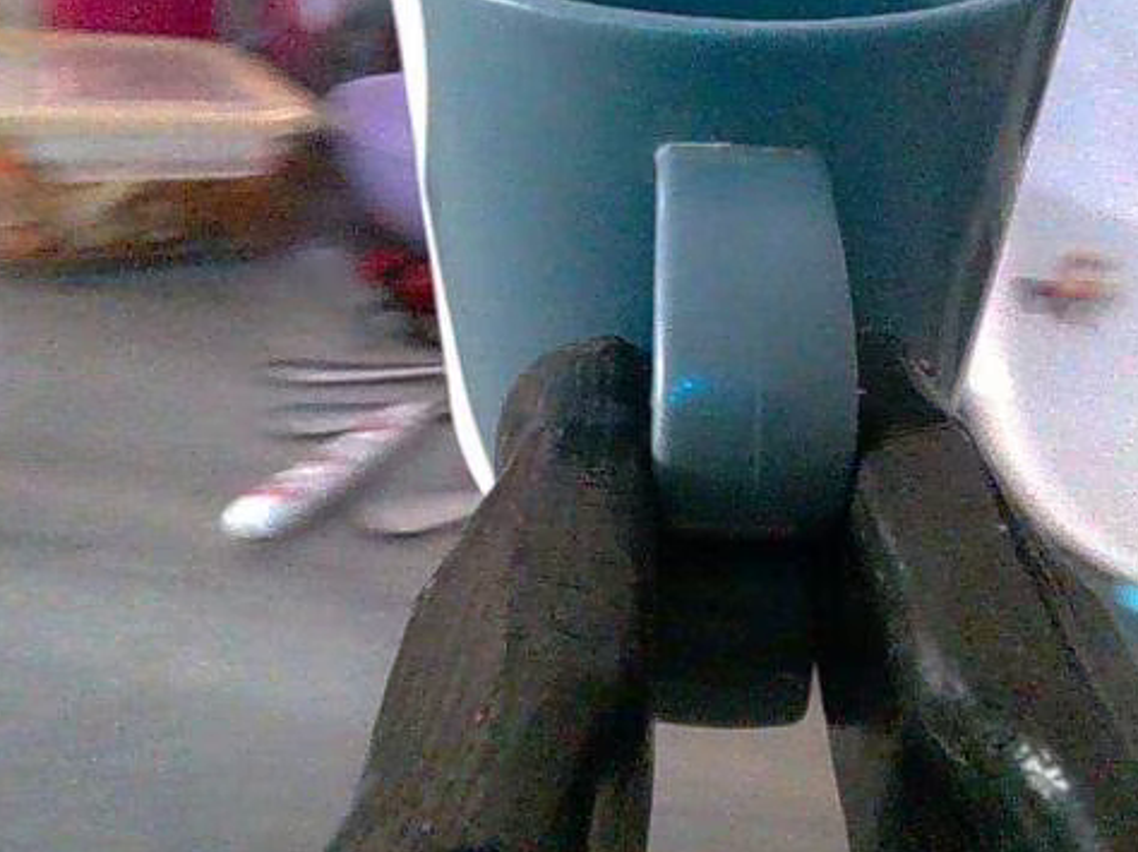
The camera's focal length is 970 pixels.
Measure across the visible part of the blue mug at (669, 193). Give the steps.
True span ≈ 6.8 cm
Opposite edges: (423, 193), (1011, 193)
Apparent span = 1011 − 423 = 588 px
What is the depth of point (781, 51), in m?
0.080
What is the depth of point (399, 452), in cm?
29.3
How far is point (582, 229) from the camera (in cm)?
9.4
